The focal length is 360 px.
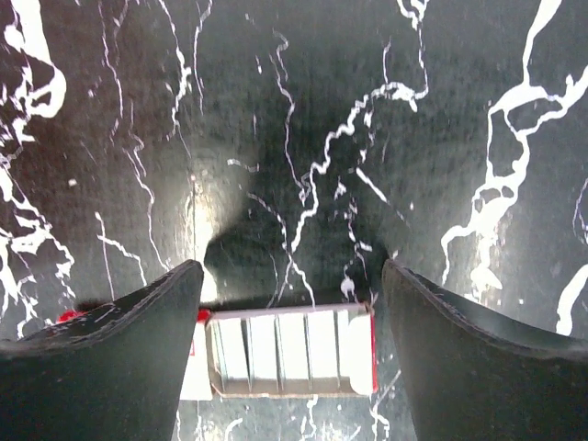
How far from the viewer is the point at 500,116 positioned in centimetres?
13.4

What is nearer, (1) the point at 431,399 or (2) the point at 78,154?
(1) the point at 431,399

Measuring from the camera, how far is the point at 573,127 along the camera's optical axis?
0.436 feet

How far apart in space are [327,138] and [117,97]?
8.7cm

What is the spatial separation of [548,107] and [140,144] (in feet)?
0.523

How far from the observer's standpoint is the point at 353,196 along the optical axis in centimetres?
14.6

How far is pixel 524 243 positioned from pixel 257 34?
134 mm

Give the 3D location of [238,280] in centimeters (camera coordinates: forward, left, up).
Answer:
(15.9, 2.6, -2.5)

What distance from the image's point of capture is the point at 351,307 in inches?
5.97

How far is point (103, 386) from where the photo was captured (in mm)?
73

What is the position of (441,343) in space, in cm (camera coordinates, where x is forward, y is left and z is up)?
(9.0, -3.6, -3.0)

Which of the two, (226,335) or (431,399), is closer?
(431,399)

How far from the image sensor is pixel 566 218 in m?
0.141

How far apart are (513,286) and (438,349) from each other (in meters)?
0.080

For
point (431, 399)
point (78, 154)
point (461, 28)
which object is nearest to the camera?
point (431, 399)

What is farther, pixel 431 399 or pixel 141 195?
pixel 141 195

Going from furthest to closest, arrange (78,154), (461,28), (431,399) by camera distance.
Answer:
1. (78,154)
2. (461,28)
3. (431,399)

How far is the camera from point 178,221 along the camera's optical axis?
15.5 centimetres

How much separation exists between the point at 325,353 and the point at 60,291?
0.417 ft

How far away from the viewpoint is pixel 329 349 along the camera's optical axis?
156 millimetres

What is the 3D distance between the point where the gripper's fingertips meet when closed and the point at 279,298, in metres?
0.018

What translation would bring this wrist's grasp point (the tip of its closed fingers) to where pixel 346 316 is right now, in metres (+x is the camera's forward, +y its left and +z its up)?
(0.002, -0.022, -0.019)

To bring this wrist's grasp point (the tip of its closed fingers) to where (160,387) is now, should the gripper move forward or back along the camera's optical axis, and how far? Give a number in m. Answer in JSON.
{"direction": "back", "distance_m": 0.047}

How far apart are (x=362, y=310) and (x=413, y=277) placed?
0.036m

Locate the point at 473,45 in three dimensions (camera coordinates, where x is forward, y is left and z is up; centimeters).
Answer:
(12.9, -6.4, 6.5)

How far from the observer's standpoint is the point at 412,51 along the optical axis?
0.432 ft

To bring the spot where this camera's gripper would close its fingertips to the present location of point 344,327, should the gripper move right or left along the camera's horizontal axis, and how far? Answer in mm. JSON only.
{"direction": "right", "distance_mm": 21}
